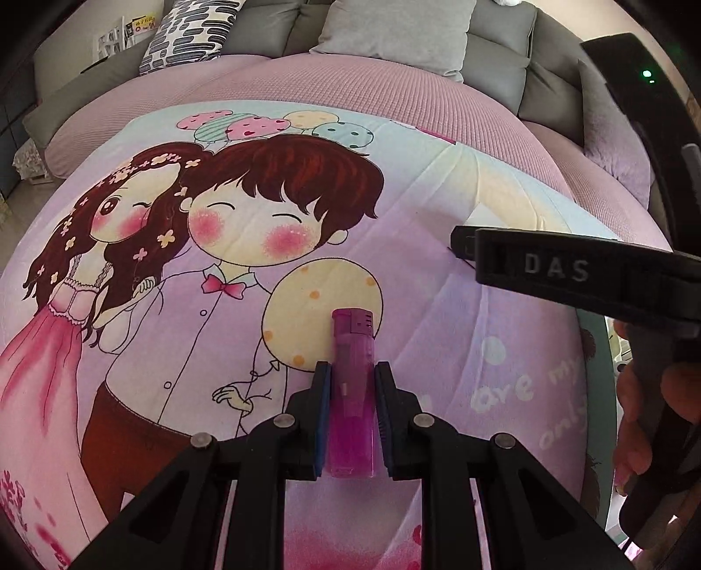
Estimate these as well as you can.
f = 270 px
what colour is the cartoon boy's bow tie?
pinkish red

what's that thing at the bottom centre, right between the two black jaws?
it's a see-through lighter standing upright in the view.

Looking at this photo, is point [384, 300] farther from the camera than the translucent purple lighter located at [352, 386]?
yes

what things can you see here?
a lighter, a cartoon-print cloth, a sofa, cushions, black gripper jaws, a second black device and someone's fingers

